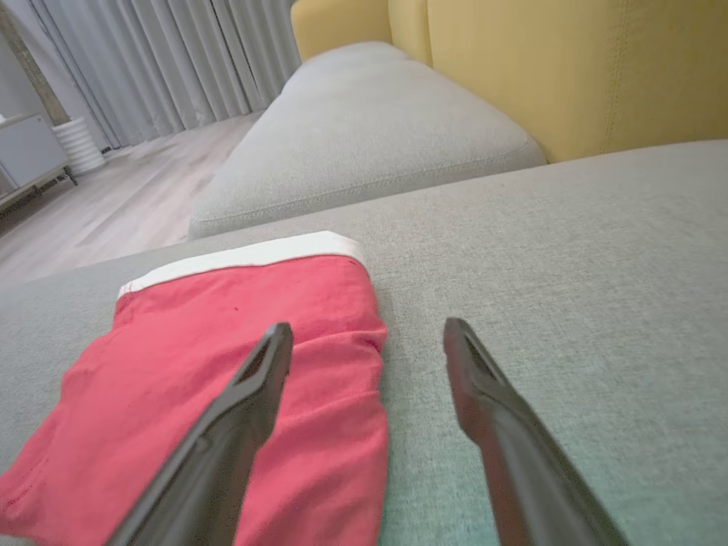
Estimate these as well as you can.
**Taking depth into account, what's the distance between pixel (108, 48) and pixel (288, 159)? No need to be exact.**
3615 mm

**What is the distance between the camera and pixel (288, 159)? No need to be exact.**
608 mm

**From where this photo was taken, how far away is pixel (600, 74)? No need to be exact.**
455 mm

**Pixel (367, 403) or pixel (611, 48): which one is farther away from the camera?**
Pixel (611, 48)

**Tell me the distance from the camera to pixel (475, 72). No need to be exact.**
881 mm

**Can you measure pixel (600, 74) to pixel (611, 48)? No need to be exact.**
29 mm

